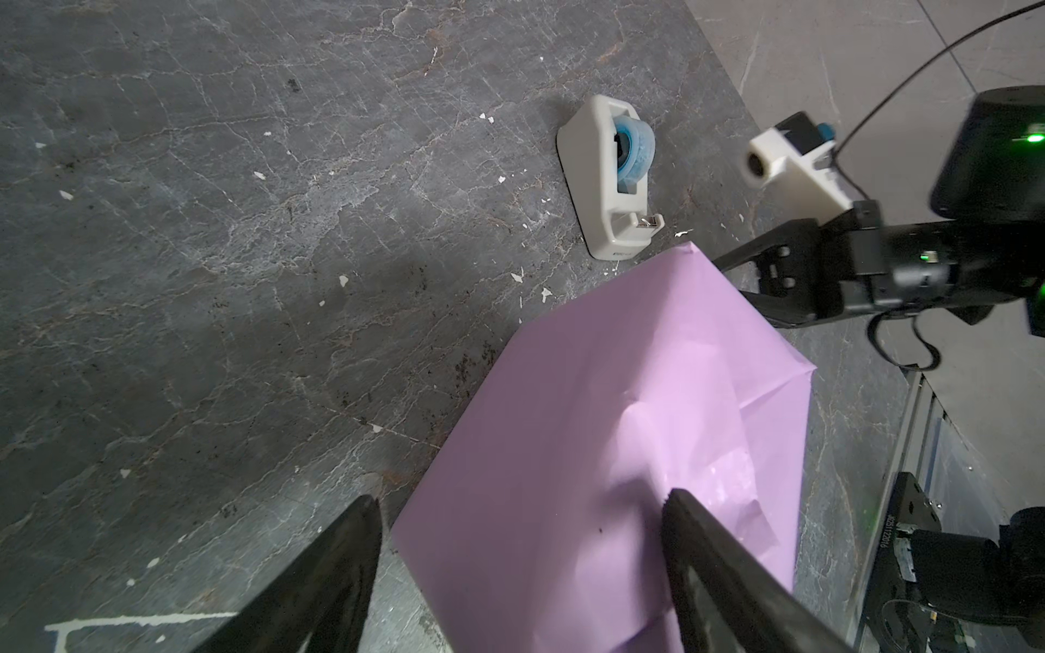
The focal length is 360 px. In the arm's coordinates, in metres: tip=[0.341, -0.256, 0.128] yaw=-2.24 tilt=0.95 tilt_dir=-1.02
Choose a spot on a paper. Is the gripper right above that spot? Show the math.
Paper: at (599, 452)
Where the gripper would land: (518, 520)
Offset right in the image: about 0.014 m
Offset up in the image: about 0.014 m
Image right, in the arm's axes = (cos(yaw), sin(yaw)) = (cos(-2.24), sin(-2.24)) = (-0.620, -0.784)
Image up, in the arm's axes = (-sin(yaw), cos(yaw)) = (0.784, -0.620)
Move = offset right * image right + offset up * image up = 0.014 * (-0.620, -0.784) + 0.014 * (0.784, -0.620) = (0.002, -0.020) m
New position = tip + move = (0.341, -0.256) + (0.002, -0.020) = (0.343, -0.276) m
Length of the move = sqrt(0.002^2 + (-0.020)^2) = 0.02010 m
Lined up (within 0.02 m)? 0.02010 >= 0.02, so no
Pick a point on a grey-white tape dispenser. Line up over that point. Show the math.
Grey-white tape dispenser: at (611, 181)
Where the gripper would land: (518, 520)
Offset right in the image: about 0.117 m
Offset up in the image: about 0.206 m
Image right, in the arm's axes = (cos(yaw), sin(yaw)) = (cos(-2.24), sin(-2.24)) = (-0.620, -0.784)
Image up, in the arm's axes = (-sin(yaw), cos(yaw)) = (0.784, -0.620)
Move = offset right * image right + offset up * image up = 0.117 * (-0.620, -0.784) + 0.206 * (0.784, -0.620) = (0.089, -0.219) m
New position = tip + move = (0.341, -0.256) + (0.089, -0.219) = (0.430, -0.475) m
Length of the move = sqrt(0.089^2 + (-0.219)^2) = 0.236 m
Lined up before the move (within 0.02 m)? 0.236 >= 0.02, so no
